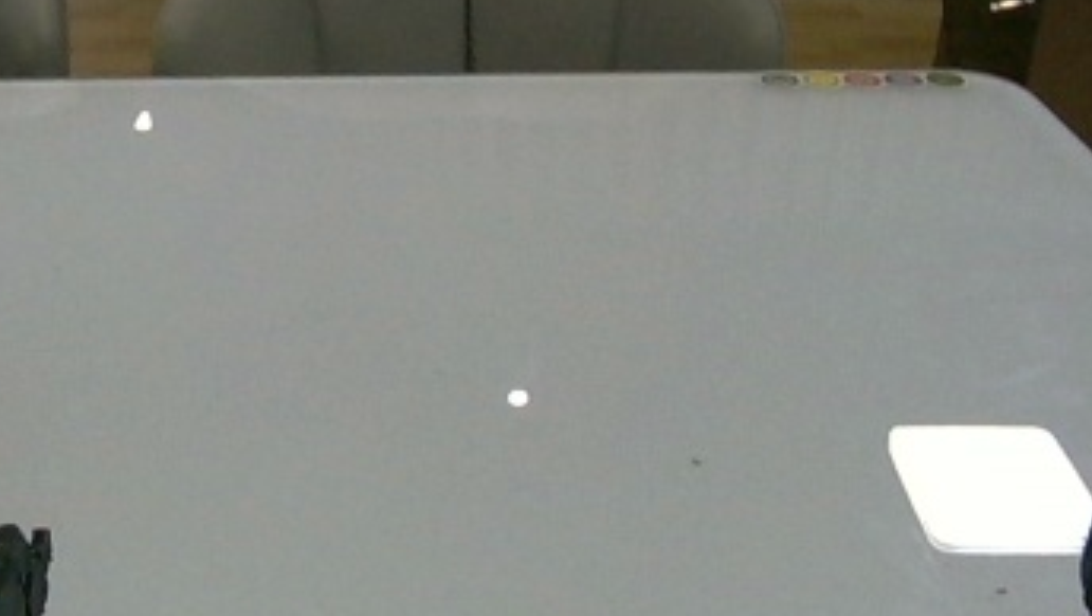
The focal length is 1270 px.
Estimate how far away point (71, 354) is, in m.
0.596
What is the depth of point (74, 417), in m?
0.553
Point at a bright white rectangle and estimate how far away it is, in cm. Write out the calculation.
Location: (988, 487)
Edge pixels: (906, 490), (1087, 490)
Apparent size = 1087 - 906 = 181 px
Physical size ~ 7.3 cm
Distance from the camera = focal length * physical size / apparent size = 1270 * 7.3 / 181 = 51.2 cm
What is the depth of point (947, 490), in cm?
50.5
